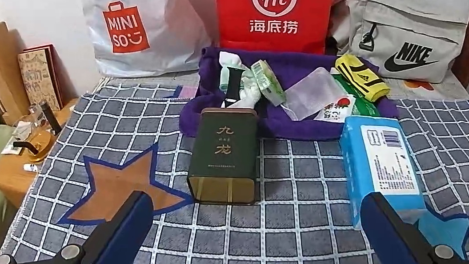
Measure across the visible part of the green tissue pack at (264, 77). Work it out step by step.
True size ~ 8.6 cm
Edges: (256, 62), (280, 104)
Apparent size = sqrt((280 - 256)**2 + (104 - 62)**2) = 48 px
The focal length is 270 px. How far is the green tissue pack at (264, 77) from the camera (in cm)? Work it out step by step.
Depth = focal length * true size / apparent size = 270 * 8.6 / 48 = 48.4 cm
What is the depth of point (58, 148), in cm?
37.7
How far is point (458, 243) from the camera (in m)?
0.27
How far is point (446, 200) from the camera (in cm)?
32.7
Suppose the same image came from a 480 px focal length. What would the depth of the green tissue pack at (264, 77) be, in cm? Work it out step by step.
Depth = focal length * true size / apparent size = 480 * 8.6 / 48 = 86.0 cm
